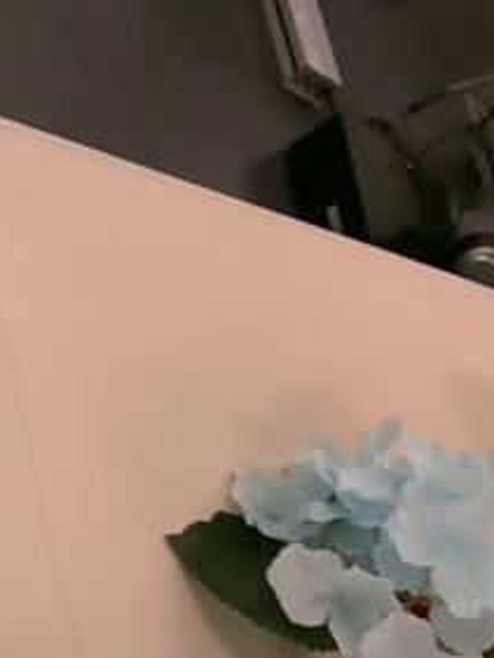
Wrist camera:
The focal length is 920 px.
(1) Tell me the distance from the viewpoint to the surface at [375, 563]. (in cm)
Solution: Seen from the camera, the surface at [375, 563] lies at a depth of 39.6cm.
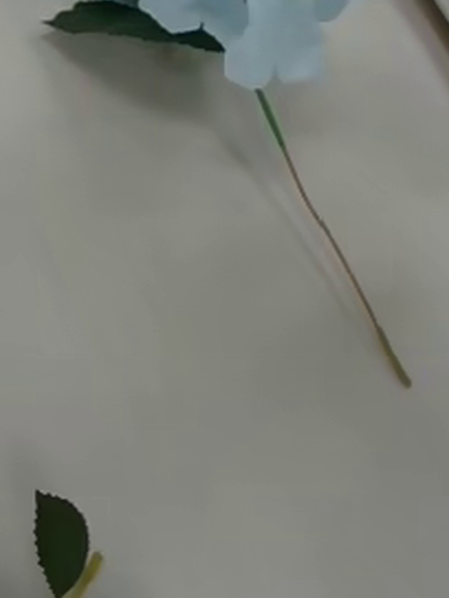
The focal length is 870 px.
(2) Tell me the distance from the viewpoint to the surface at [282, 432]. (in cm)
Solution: Seen from the camera, the surface at [282, 432] lies at a depth of 44.7cm.
